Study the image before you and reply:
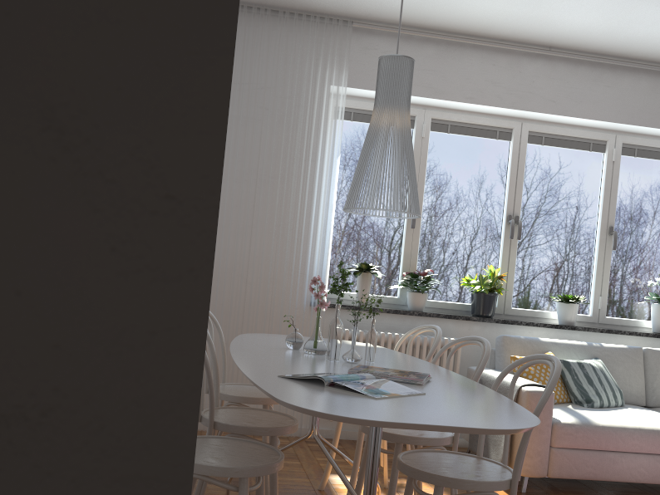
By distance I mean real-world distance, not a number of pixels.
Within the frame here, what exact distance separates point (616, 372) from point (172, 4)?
5217 millimetres

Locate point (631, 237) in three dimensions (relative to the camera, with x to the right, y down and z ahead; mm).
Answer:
(2327, -72, 5809)

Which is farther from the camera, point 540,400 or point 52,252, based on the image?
point 540,400

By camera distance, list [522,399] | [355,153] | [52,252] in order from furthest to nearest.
[355,153]
[522,399]
[52,252]

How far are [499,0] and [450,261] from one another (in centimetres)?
187

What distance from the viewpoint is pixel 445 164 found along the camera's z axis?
5.56 metres

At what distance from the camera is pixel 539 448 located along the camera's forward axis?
4.15 meters

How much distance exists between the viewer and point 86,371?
1.04 feet

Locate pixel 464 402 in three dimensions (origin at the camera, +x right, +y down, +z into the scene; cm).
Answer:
(41, 48, 227)

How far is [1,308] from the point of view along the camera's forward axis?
0.31 m

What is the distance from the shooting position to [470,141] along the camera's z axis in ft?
18.4

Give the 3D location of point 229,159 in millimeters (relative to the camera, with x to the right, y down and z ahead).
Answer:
(-674, -589, 4947)

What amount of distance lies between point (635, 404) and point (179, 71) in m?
5.33

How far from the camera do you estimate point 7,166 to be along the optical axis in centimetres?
31

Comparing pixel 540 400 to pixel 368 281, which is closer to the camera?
pixel 540 400

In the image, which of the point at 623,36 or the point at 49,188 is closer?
the point at 49,188

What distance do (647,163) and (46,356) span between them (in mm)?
6143

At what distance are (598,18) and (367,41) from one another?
4.90 ft

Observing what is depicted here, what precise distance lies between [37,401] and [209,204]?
11cm

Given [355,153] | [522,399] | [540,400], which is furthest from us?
[355,153]

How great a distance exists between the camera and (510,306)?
18.3ft

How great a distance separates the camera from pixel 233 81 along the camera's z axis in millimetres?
4949

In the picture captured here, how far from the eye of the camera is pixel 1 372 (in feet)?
1.02
